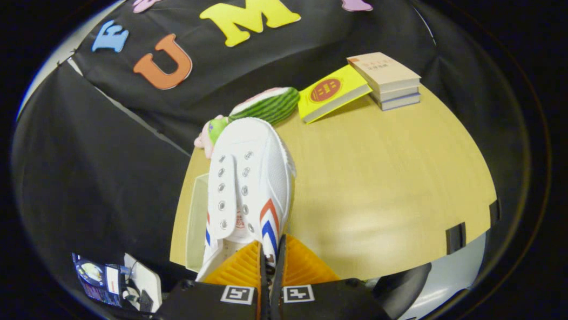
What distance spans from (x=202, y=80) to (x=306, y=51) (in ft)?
1.654

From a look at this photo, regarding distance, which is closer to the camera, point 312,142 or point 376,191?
point 376,191

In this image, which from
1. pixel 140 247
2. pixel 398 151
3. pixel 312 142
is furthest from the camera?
pixel 140 247

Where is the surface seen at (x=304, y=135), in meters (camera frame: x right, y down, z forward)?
(0.070, -0.097, 0.591)

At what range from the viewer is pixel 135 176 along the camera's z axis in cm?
74.6

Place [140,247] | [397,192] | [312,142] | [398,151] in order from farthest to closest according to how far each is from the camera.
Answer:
1. [140,247]
2. [312,142]
3. [398,151]
4. [397,192]

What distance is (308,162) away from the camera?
0.517 m

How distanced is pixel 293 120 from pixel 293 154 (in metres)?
0.188

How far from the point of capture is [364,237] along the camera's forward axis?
1.072 feet

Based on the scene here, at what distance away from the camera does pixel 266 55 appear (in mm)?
626

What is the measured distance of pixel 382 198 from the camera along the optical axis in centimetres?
36.3

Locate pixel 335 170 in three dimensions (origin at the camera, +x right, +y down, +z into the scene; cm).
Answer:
(14.1, 3.0, 46.6)

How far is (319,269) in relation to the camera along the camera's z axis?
79 mm

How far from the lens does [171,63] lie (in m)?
0.555

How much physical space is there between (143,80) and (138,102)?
174 mm

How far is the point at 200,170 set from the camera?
0.727 m

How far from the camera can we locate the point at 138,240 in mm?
665

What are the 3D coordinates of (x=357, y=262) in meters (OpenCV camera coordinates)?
(0.169, 0.257, 0.294)

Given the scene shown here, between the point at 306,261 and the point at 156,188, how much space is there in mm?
1136

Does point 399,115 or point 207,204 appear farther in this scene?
point 399,115

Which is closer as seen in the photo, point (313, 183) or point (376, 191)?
point (376, 191)

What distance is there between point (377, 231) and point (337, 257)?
0.114 metres

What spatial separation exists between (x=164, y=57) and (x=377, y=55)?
93.7 centimetres
